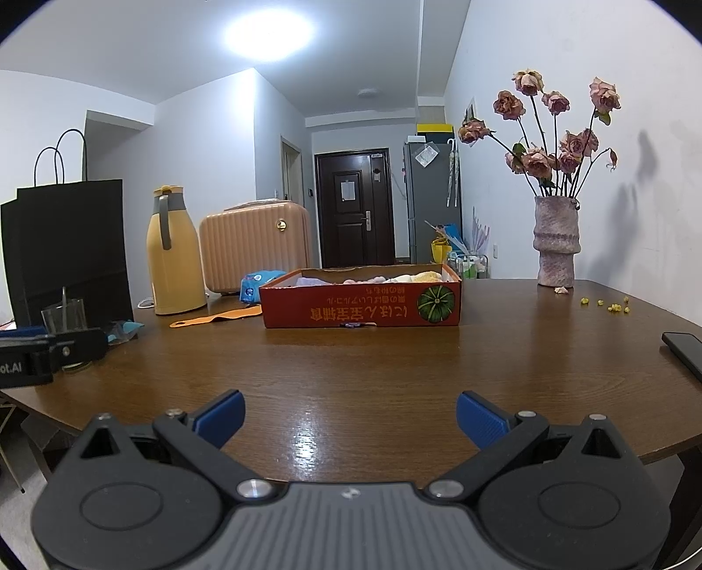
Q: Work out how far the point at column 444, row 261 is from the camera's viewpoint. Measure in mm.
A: 2862 mm
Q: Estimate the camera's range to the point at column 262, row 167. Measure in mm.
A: 3002 mm
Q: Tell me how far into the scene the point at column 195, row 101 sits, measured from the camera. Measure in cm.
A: 268.0 cm
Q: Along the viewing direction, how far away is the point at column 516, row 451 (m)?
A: 0.067 m
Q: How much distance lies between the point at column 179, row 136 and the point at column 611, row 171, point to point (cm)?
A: 373.7 cm
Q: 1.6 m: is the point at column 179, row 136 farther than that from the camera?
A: yep
